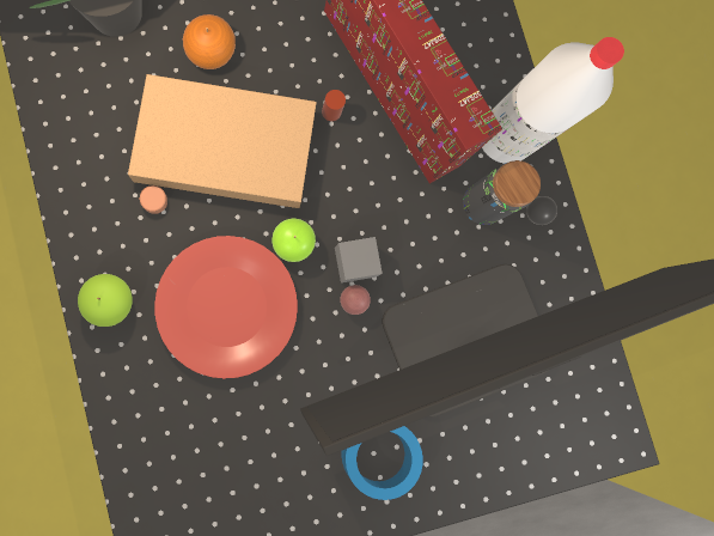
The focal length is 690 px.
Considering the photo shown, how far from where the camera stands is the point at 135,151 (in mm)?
944

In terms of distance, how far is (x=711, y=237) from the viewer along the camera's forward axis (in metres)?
2.134

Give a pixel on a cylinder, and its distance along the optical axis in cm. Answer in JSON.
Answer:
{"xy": [153, 199], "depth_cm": 96.4}

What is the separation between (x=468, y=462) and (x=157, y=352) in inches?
18.62

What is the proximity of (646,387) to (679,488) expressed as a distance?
29.0 centimetres

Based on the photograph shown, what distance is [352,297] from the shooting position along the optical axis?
97.2 cm

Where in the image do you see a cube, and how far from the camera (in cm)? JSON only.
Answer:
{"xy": [358, 260], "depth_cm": 96.7}

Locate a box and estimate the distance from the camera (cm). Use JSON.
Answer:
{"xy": [223, 141], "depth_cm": 96.3}

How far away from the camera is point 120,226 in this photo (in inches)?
38.44

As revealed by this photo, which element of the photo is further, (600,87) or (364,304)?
(364,304)

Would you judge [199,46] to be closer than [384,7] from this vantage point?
No

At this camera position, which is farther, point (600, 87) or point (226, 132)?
point (226, 132)

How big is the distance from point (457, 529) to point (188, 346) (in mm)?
565

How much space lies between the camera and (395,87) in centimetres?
96.3

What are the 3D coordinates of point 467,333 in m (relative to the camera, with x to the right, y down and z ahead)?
(0.158, 0.094, 1.022)

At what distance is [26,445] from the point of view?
1797mm

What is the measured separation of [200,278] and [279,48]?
0.371 meters

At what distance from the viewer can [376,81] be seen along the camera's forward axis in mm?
1017

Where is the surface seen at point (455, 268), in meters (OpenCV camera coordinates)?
(0.144, 0.001, 1.040)

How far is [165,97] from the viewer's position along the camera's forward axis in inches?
37.73
